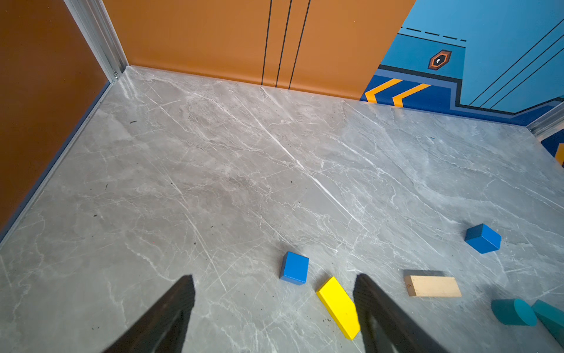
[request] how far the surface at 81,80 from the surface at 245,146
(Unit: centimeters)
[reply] ~34.2 cm.
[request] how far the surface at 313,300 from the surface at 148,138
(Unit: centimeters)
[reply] ~36.6 cm.
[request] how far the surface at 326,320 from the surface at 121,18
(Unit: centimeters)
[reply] ~62.5 cm.
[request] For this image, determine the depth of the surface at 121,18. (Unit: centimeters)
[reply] ~40.3 cm.
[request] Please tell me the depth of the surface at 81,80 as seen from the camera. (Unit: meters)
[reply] ~0.385 m.
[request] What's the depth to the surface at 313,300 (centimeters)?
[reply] ~26.6 cm.
